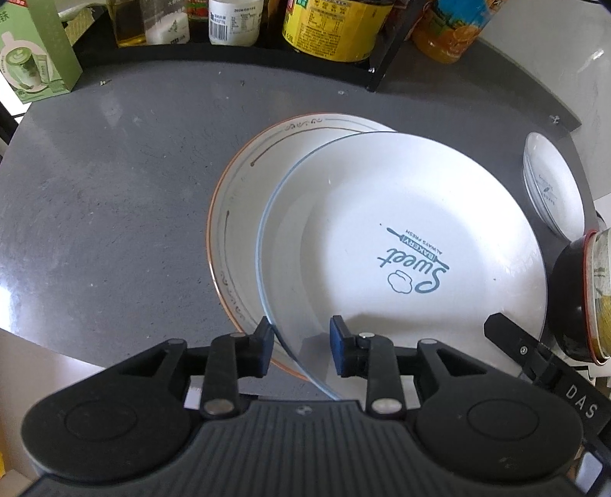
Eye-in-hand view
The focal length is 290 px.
1. I'd like the distance from the camera to the spot at column 144, row 453.
1) 2 centimetres
2) 4 centimetres
2)
2. Of the spot at column 116, row 58 and the spot at column 539, row 286, which is a longer way from the camera?
1) the spot at column 539, row 286
2) the spot at column 116, row 58
2)
3. camera to the spot at column 237, row 317 distance pls
1) 4 centimetres
2) 16 centimetres
3) 8 centimetres
2)
4. What depth would a depth sensor at the camera report for the spot at column 447, row 275?
1) 44 centimetres
2) 28 centimetres
3) 69 centimetres
4) 18 centimetres
4)
5. The spot at column 136, row 50 — depth?
1) 7 centimetres
2) 38 centimetres
3) 22 centimetres
4) 12 centimetres
3)
